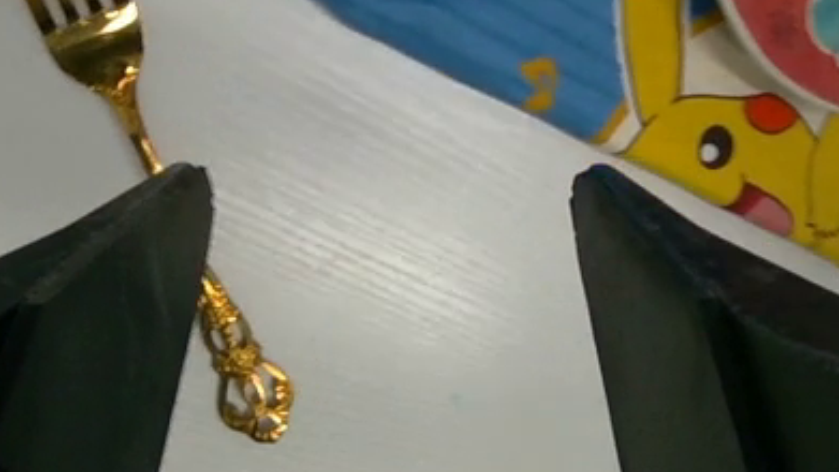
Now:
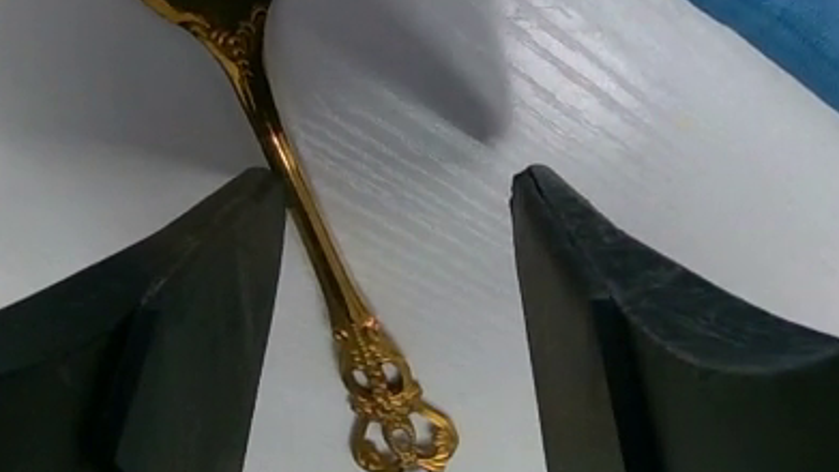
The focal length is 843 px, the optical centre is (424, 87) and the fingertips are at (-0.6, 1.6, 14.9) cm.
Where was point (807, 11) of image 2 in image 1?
[420, 24]
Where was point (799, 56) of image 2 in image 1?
[427, 50]
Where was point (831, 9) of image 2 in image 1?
[432, 20]
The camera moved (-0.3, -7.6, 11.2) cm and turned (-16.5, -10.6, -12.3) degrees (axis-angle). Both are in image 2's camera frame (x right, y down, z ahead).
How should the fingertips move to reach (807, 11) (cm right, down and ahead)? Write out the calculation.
In image 1: (420, 24)
Lens distortion: small
With the camera's turn undone = (420, 24) rotated by (16.5, 10.6, 12.3) degrees = (625, -217)
Disparity in y = -217 − 11 = -228 px
Pixels from centre = -217 − 87 = -304 px
Depth = (focal length × move down − pixels from centre × move ahead) ÷ disparity = (843 × (-7.6) − (-304) × 11.2) ÷ (-228) = (-6406.8 − (-3404.8)) ÷ (-228) = -3002 ÷ (-228) = 13.2 cm
Right of the camera = (x − centre x) × depth ÷ focal length = (807 − 424) × 13.2 ÷ 843 = 6.0 cm
Down from the camera = (y − centre y) × depth ÷ focal length = (11 − 87) × 13.2 ÷ 843 = -1.2 cm
From the fingertips = (right, down, depth) − fingertips = (6.0, -1.2, 13.2) − (-0.6, 1.6, 14.9) = (6.6, -2.8, -1.7) cm
Is that point where the fingertips would close? no
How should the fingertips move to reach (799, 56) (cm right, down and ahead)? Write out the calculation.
In image 1: (427, 50)
Lens distortion: small
With the camera's turn undone = (427, 50) rotated by (16.5, 10.6, 12.3) degrees = (625, -186)
Disparity in y = -186 − 56 = -242 px
Pixels from centre = -186 − 87 = -273 px
Depth = (focal length × move down − pixels from centre × move ahead) ÷ disparity = (843 × (-7.6) − (-273) × 11.2) ÷ (-242) = (-6406.8 − (-3057.6)) ÷ (-242) = -3349.2 ÷ (-242) = 13.8 cm
Right of the camera = (x − centre x) × depth ÷ focal length = (799 − 424) × 13.8 ÷ 843 = 6.1 cm
Down from the camera = (y − centre y) × depth ÷ focal length = (56 − 87) × 13.8 ÷ 843 = -0.5 cm
From the fingertips = (right, down, depth) − fingertips = (6.1, -0.5, 13.8) − (-0.6, 1.6, 14.9) = (6.7, -2.1, -1.1) cm
Is that point where the fingertips would close? no
